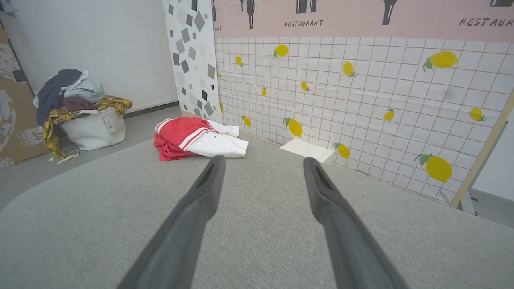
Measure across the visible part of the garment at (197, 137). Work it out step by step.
Actual span ≈ 21.3 cm
Opposite edges: (154, 139), (237, 136)
Apparent span = √((237 − 154)² + (139 − 136)²) = 83 px
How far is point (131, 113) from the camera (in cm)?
176.5
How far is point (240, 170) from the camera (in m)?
0.39
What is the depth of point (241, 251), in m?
0.24
